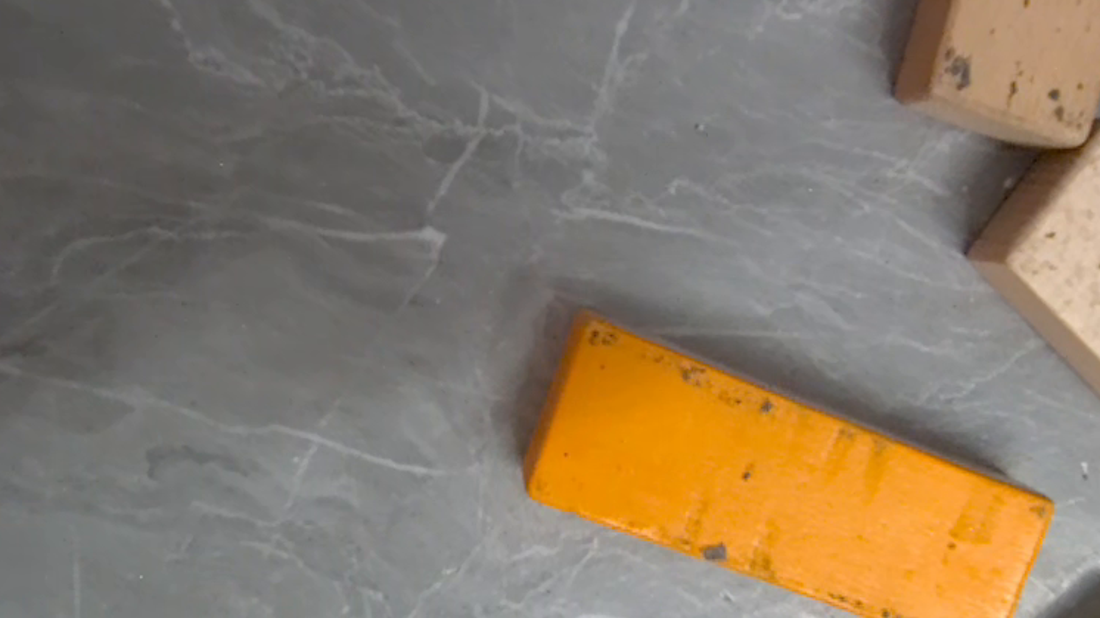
### wondering how long the orange-yellow block at <674, 452> is
(Unit: centimetres) Roughly is fine. Reply in plain English.
9cm or so.

### is the orange-yellow block at <674, 452> over 4cm wide
No.

### Along the viewing direction, how far away is the orange-yellow block at <674, 452> (centimetres)? Roughly is fine. Reply in plain English.
16cm from the camera.

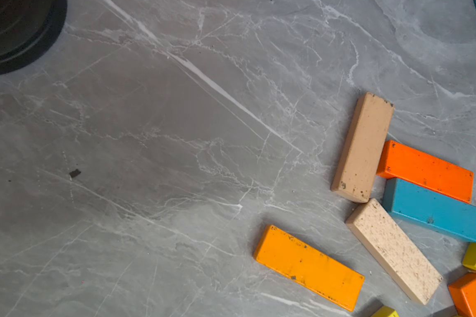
### Along the viewing direction, how far away is the orange block at <474, 300> (centimetres)? Roughly is fine. Reply in plain English.
24cm from the camera.

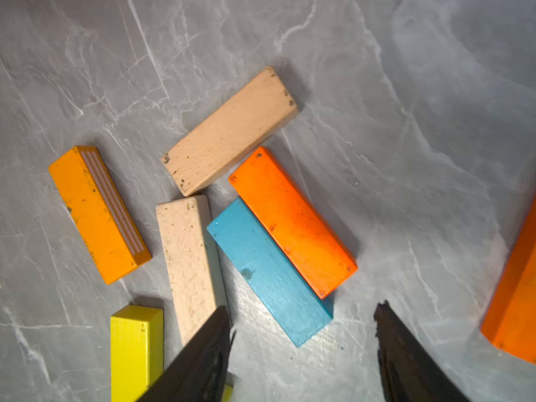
### Along the viewing direction, how far away is the narrow yellow block at <136, 322> (centimetres)? Roughly is fine. Reply in plain English.
16cm from the camera.

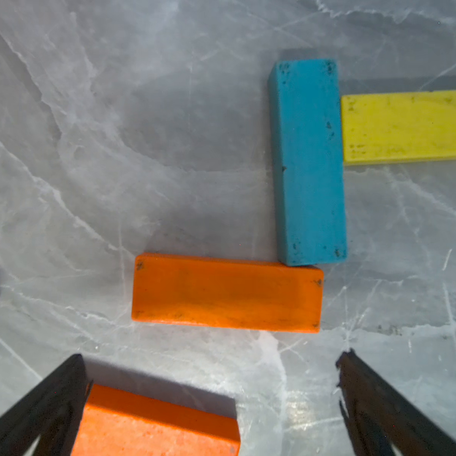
### Along the viewing direction, how far away is the orange block at <187, 290> (centimetres)? Roughly is fine. Reply in plain English.
12cm from the camera.

